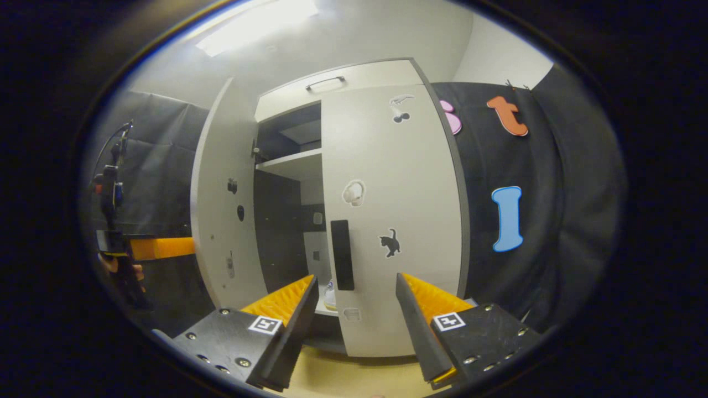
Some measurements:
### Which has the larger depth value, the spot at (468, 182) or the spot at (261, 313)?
The spot at (468, 182).

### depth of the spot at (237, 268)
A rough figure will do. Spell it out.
Thirty-five centimetres.

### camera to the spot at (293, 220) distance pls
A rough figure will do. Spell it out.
Sixty-four centimetres.

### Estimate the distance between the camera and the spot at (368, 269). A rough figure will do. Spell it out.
Twenty-nine centimetres.

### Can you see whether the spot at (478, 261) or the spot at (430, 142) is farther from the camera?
The spot at (478, 261).

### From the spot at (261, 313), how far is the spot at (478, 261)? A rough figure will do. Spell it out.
Seventy-seven centimetres.

